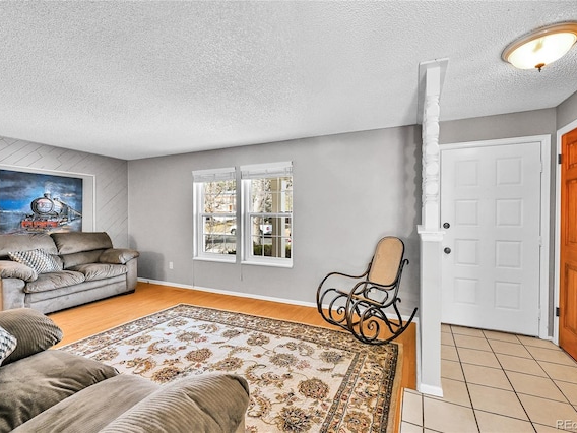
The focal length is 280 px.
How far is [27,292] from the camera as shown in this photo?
3.39 meters

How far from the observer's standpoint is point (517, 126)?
2.86 m

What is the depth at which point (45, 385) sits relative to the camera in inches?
51.3

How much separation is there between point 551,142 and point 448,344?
7.27 feet

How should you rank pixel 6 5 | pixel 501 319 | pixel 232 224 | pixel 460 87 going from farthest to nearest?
pixel 232 224
pixel 501 319
pixel 460 87
pixel 6 5

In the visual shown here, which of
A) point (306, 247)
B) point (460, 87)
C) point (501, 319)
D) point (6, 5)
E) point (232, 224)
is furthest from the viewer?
point (232, 224)

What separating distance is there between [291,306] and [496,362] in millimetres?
2310

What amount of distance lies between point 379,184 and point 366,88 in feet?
4.45

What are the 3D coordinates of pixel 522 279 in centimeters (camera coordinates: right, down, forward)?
(239, 64, 284)

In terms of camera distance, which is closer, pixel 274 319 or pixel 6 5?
pixel 6 5

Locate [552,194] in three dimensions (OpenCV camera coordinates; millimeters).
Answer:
(2593, -214, 2725)

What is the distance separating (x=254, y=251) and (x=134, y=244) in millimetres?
2586

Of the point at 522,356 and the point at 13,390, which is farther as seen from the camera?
the point at 522,356

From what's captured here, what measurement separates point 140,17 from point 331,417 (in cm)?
257

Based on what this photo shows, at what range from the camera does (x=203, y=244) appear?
492 centimetres

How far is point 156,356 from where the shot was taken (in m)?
2.54

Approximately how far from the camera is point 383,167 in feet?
11.4

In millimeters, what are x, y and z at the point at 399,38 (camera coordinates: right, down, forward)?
(678, -1083, 1713)

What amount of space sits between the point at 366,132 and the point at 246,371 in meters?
2.92

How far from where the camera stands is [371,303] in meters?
2.69

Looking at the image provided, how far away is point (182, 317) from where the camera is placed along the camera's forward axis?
136 inches

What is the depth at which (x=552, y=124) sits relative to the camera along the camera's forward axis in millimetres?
2746

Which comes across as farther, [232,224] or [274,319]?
[232,224]
